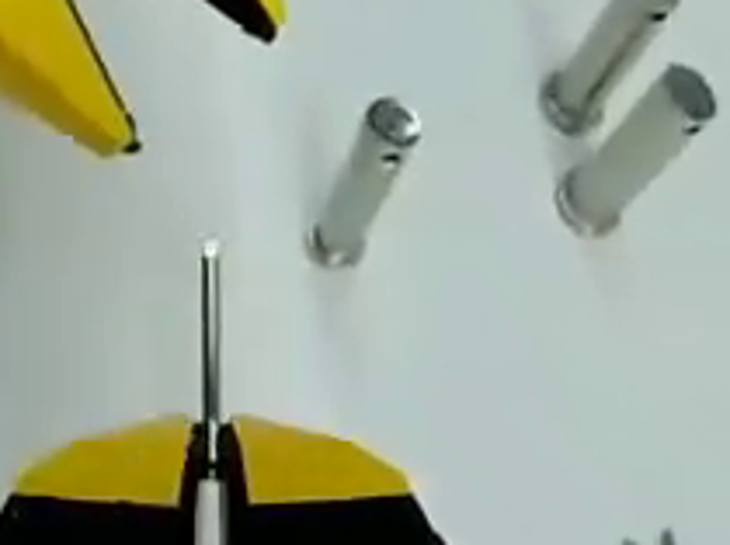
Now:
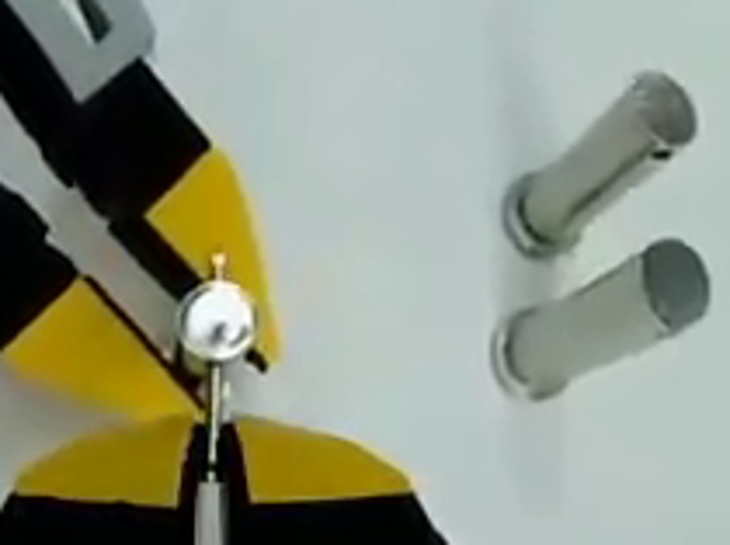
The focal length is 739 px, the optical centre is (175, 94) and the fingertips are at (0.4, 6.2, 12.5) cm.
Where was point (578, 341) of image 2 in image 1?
[621, 172]
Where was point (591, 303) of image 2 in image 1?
[625, 138]
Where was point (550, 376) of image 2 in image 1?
[604, 211]
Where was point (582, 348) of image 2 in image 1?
[626, 177]
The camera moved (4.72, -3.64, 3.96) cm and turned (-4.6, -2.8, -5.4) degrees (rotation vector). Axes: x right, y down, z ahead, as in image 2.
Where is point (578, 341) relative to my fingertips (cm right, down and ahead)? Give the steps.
In image 1: (621, 172)
Lens distortion: too large to triangulate
Depth by eye ≈ 13.8 cm
Right of the camera ≈ 8.8 cm
Down from the camera ≈ 5.4 cm
Offset = (right, down, depth) - fingertips = (8.8, 5.4, 13.8) - (0.4, 6.2, 12.5) = (8.4, -0.8, 1.3) cm
Would closing now pinch that exact spot? no
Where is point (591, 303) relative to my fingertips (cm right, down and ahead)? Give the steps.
In image 1: (625, 138)
Lens distortion: too large to triangulate
Depth by eye ≈ 13.5 cm
Right of the camera ≈ 8.9 cm
Down from the camera ≈ 4.4 cm
Offset = (right, down, depth) - fingertips = (8.9, 4.4, 13.5) - (0.4, 6.2, 12.5) = (8.5, -1.8, 1.0) cm
Would closing now pinch that exact spot? no
